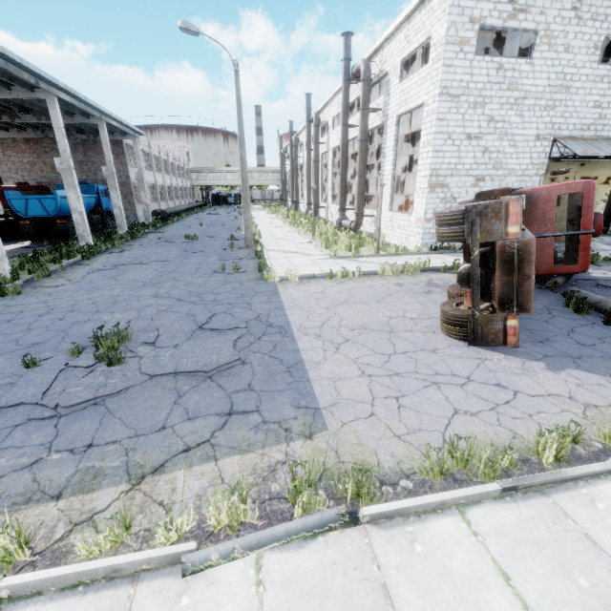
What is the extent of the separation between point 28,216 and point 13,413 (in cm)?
2125

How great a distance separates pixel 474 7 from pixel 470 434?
1697cm

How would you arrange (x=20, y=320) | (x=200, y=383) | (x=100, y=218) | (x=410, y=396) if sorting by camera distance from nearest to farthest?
(x=410, y=396), (x=200, y=383), (x=20, y=320), (x=100, y=218)

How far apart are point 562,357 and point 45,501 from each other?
813 centimetres

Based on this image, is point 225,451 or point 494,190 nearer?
point 225,451

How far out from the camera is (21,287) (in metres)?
10.6

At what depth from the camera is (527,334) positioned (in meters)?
6.75

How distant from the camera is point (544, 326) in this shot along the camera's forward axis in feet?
23.3

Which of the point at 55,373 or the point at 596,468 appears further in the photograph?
the point at 55,373

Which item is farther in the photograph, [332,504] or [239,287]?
[239,287]

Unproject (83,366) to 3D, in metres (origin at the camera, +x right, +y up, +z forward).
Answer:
(-4.03, -1.10, 5.55)

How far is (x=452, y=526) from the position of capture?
115 inches

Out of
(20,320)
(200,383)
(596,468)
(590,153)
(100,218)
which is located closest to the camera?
(596,468)

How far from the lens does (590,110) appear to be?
14.9 m

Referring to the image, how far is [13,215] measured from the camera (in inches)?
912

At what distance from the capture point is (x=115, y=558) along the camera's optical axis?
256cm

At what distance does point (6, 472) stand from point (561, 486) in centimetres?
624

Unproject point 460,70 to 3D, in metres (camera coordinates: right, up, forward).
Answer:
(6.71, 10.18, 13.21)

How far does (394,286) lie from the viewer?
1020cm

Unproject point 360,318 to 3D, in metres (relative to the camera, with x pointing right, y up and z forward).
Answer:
(1.39, -0.33, 7.71)

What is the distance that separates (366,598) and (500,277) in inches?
211

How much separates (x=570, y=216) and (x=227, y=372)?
42.0ft

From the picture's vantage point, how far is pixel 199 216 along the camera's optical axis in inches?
1661
